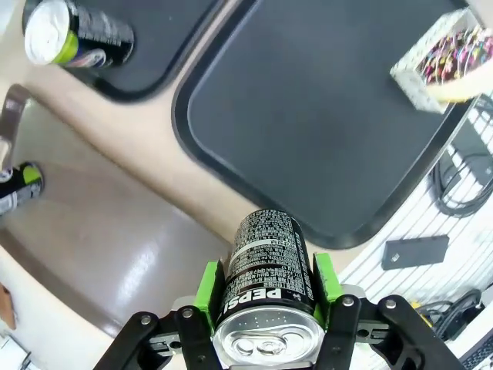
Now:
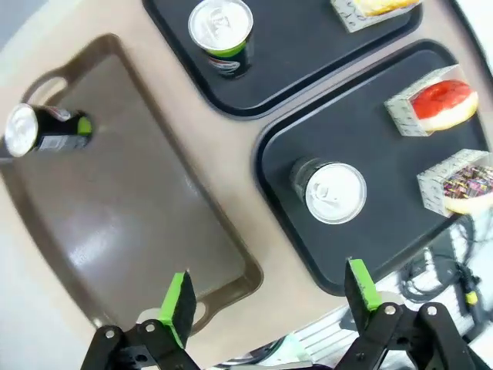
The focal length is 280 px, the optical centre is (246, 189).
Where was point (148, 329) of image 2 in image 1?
on the gripper
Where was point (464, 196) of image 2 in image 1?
[455, 75]
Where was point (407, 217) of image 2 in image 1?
[398, 128]
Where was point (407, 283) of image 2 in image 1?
[441, 200]
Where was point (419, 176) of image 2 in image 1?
[393, 72]
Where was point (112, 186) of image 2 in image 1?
[78, 216]
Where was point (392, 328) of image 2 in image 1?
on the gripper
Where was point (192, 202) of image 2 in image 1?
[146, 202]
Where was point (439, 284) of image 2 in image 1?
[482, 188]
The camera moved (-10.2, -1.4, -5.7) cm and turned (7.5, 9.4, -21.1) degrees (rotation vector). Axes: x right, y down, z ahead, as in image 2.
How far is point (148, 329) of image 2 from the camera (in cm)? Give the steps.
In image 1: it moves with the camera, so can't triangulate
Depth by eye ≈ 8.8 cm
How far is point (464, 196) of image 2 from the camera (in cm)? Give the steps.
In image 1: (455, 75)
Lens distortion: too large to triangulate
Depth by eye ≈ 26.0 cm
